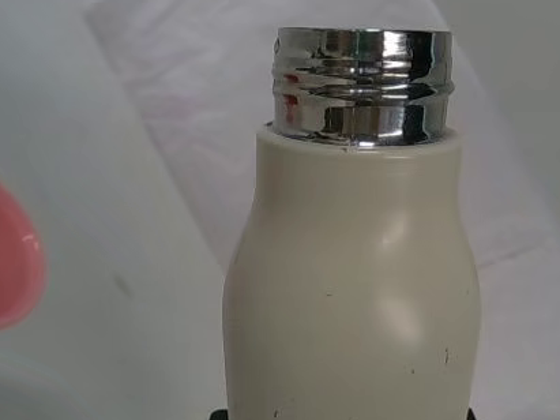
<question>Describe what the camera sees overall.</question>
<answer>A cream-coloured bottle with a shiny metal threaded neck stands out in the foreground. Behind it is a pale surface with a whitish sheet on it, and part of a rounded pink object shows at the left edge.</answer>
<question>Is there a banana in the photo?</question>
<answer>No, there is no banana in view.</answer>
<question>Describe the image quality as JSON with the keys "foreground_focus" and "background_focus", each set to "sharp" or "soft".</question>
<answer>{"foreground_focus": "sharp", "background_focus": "soft"}</answer>
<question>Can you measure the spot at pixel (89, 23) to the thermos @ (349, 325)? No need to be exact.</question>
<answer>55 cm</answer>
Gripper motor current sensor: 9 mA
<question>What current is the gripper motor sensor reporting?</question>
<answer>It reads 9 mA.</answer>
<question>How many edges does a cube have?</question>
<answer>A cube has twelve edges.</answer>
